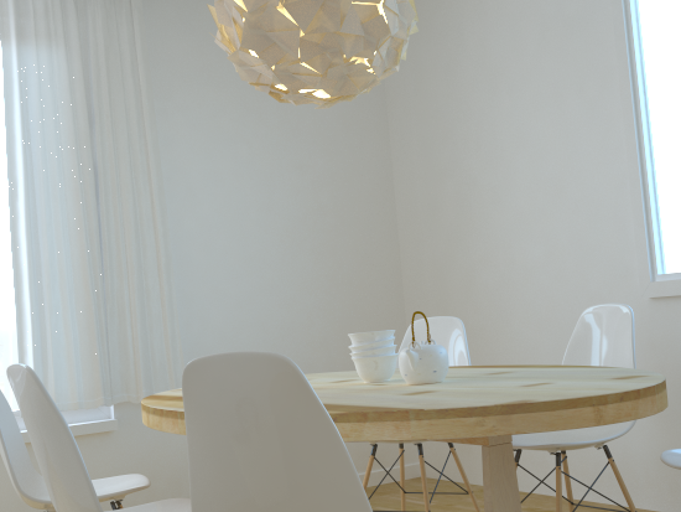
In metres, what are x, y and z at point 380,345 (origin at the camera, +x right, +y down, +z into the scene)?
(0.13, 0.28, 3.40)

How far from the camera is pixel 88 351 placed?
5.15 m

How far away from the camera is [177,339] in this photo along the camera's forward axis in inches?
213

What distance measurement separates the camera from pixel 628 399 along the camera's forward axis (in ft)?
7.87

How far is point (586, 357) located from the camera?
3877 mm

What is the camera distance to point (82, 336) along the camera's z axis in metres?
5.15

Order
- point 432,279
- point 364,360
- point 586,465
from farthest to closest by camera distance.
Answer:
1. point 432,279
2. point 586,465
3. point 364,360

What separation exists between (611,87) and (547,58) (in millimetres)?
442

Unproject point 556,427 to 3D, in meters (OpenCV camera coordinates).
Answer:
(0.47, 0.37, 2.35)

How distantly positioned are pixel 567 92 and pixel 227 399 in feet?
10.7

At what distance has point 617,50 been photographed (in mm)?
4566

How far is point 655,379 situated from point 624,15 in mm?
2376

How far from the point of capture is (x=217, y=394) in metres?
2.09

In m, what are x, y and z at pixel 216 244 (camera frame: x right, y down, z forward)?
(-0.63, -0.06, 5.64)

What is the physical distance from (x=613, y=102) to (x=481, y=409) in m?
2.65

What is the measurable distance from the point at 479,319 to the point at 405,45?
95.7 inches

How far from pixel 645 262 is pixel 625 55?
87cm

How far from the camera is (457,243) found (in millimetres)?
5709

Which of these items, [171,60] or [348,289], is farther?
[348,289]

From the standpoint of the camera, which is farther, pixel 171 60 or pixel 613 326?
pixel 171 60

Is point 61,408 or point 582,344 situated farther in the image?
point 61,408

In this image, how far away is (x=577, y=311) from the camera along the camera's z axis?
4932mm

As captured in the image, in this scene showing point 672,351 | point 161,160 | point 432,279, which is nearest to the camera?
point 672,351
